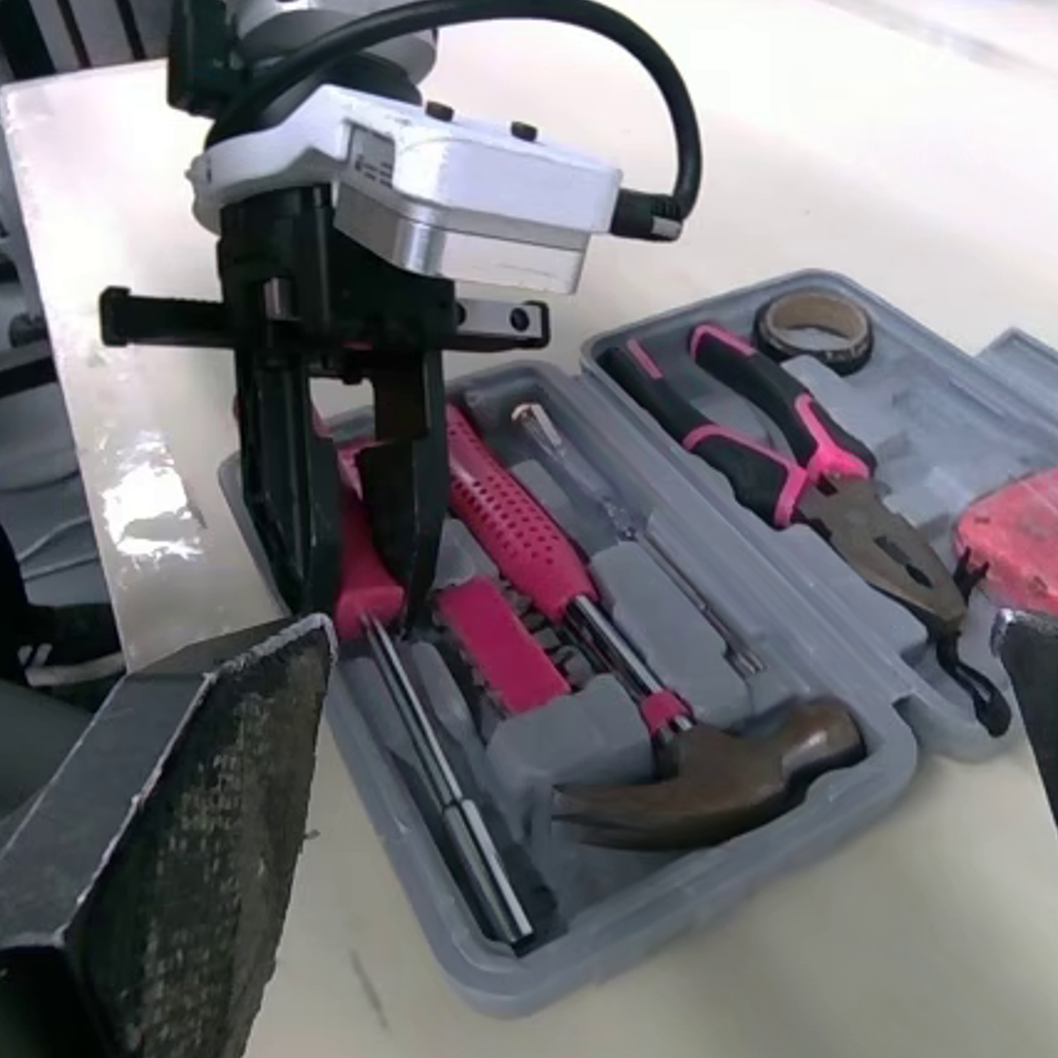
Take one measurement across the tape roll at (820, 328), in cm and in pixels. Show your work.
True size ≈ 4.2 cm
Opposite edges: (759, 312), (872, 342)
Apparent size = √((872 - 759)² + (342 - 312)²) = 117 px
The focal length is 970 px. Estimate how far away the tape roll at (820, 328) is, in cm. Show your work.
Distance = focal length · true size / apparent size = 970 · 4.2 / 117 = 34.8 cm
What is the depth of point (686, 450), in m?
0.300
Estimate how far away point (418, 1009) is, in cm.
20.0
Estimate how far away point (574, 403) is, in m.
0.318
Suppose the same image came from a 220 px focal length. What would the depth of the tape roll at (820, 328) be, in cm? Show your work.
Distance = focal length · true size / apparent size = 220 · 4.2 / 117 = 7.9 cm
